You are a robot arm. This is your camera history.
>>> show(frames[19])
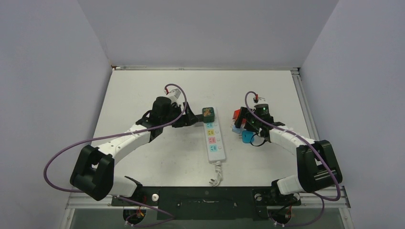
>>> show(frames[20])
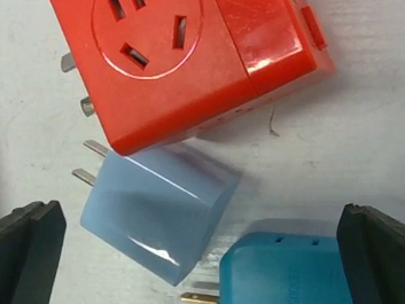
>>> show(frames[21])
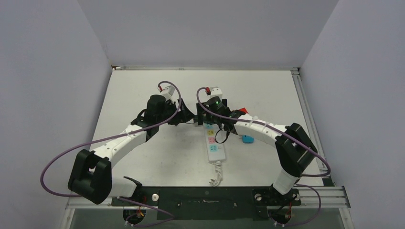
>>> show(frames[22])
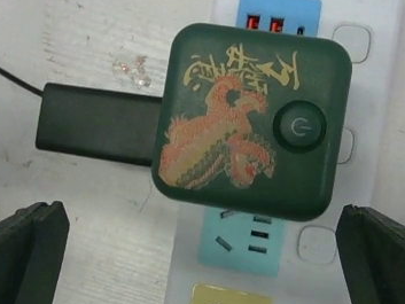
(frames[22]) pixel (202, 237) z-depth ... 212 mm
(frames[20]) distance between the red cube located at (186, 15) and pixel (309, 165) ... 78 mm
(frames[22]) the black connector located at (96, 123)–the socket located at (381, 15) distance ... 121 mm
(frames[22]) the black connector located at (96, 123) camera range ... 178 mm
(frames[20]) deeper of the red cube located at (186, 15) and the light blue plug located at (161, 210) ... the light blue plug
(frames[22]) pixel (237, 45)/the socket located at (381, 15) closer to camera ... pixel (237, 45)
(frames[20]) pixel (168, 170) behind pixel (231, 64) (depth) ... 46 mm
